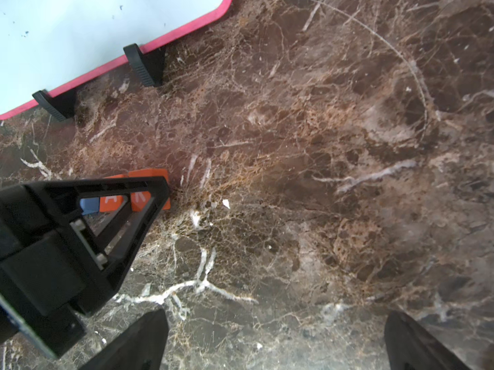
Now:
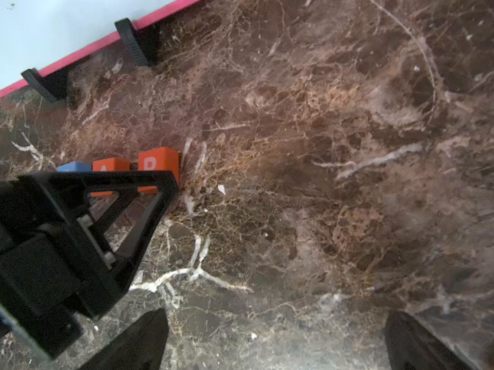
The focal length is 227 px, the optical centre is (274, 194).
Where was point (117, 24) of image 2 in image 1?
[125, 48]
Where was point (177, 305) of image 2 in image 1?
[184, 317]
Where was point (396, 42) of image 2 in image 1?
[389, 65]
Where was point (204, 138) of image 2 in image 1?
[208, 155]
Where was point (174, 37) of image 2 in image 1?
[178, 58]
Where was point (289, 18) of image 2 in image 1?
[288, 41]
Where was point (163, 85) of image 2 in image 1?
[169, 104]
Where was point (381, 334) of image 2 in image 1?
[382, 342]
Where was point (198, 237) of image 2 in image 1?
[204, 250]
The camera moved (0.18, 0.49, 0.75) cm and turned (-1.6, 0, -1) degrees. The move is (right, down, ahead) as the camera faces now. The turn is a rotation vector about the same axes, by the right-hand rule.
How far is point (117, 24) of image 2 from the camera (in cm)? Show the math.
In image 1: (125, 48)
Lens distortion: small, but non-square pixels can throw off triangulation
Depth ≈ 18.1 cm
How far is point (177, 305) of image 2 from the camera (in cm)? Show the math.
In image 1: (184, 317)
Lens distortion: small, but non-square pixels can throw off triangulation
Depth ≈ 17.3 cm
